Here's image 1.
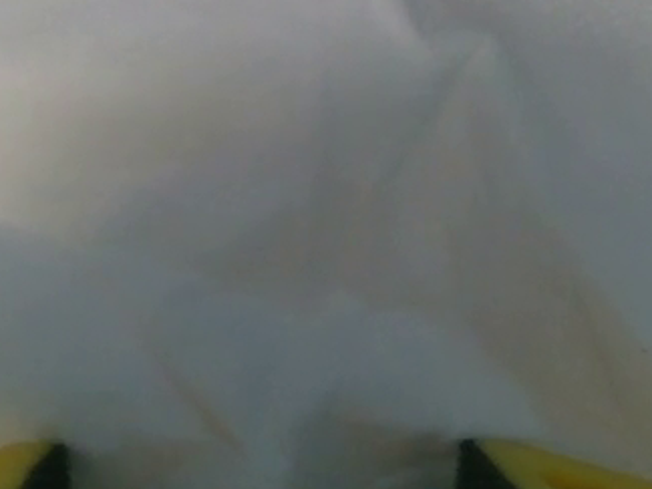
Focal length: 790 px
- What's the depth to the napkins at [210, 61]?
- 85 millimeters
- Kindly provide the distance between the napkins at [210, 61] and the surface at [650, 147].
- 48 millimeters
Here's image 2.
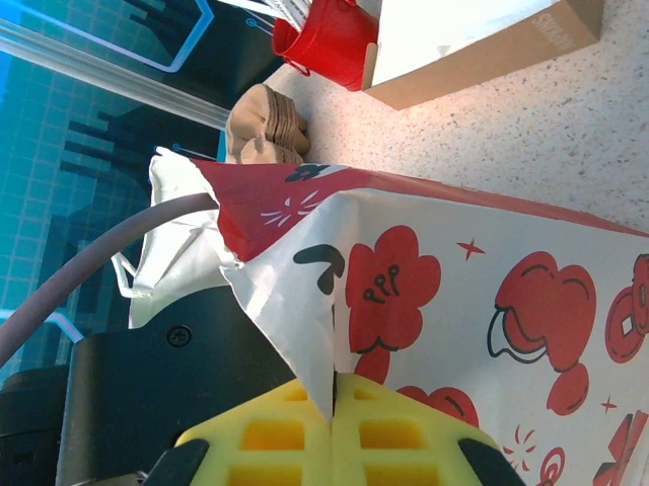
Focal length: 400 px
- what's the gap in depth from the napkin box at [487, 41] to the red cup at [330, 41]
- 143 millimeters
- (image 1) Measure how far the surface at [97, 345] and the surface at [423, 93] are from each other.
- 45 millimeters
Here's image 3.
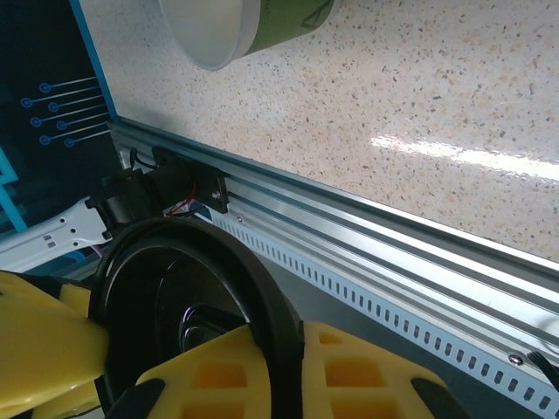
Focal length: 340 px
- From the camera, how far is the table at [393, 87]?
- 254 millimeters
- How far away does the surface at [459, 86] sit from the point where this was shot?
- 222 millimeters
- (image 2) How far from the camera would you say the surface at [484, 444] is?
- 60 millimeters
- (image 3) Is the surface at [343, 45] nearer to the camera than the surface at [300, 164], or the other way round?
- the surface at [343, 45]
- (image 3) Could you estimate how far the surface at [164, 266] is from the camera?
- 123 millimeters
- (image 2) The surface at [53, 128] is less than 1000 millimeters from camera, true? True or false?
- true
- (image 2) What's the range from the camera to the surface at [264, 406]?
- 73 millimeters
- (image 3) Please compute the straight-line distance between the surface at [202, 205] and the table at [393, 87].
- 401 millimeters
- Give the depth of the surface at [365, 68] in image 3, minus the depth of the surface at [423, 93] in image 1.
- 176 millimeters
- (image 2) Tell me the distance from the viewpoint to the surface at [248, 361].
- 107 millimeters
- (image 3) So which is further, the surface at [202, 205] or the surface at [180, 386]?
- the surface at [202, 205]
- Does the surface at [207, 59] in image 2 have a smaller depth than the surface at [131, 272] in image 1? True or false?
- false
